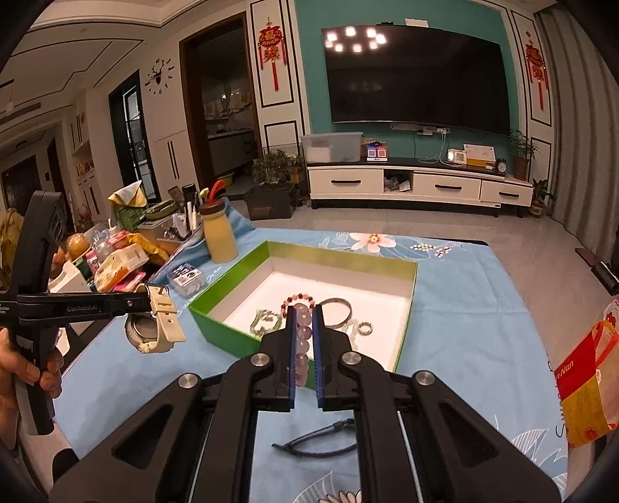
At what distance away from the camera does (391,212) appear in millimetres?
1827

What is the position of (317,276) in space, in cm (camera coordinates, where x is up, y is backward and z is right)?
(-4.4, -43.3, 2.0)

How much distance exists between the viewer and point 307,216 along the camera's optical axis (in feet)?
6.348

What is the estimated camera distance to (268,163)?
199.0cm

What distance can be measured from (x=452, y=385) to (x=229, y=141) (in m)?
3.738

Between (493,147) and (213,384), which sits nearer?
(213,384)

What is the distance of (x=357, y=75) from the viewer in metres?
1.569

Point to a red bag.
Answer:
(587, 380)

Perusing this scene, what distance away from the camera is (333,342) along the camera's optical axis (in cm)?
9.2

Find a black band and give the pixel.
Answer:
(312, 441)

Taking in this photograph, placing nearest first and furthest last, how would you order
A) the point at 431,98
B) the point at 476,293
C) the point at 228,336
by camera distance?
the point at 228,336 → the point at 476,293 → the point at 431,98

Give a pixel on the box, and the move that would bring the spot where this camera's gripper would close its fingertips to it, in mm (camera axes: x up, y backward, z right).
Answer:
[216,305], offset (-48, -222, -143)

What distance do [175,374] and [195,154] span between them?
2.728 meters

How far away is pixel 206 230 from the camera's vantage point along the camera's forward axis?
1.682ft

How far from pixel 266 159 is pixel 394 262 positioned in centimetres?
190.0

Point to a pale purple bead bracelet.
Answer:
[302, 332]

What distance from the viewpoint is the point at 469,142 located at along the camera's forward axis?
1.589 meters

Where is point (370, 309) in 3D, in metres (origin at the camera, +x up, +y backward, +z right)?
(-0.091, -0.360, 0.102)

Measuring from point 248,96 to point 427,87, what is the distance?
3048 millimetres

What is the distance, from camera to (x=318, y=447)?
7.35 inches

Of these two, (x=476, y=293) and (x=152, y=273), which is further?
(x=152, y=273)
